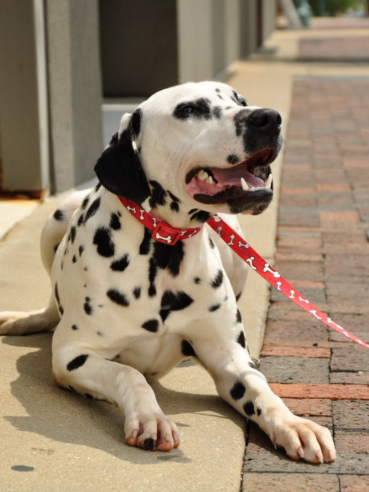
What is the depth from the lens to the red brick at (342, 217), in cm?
694.5
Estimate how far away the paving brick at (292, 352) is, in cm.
413.3
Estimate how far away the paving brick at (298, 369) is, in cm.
390.0
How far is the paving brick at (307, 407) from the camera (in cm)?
346.3
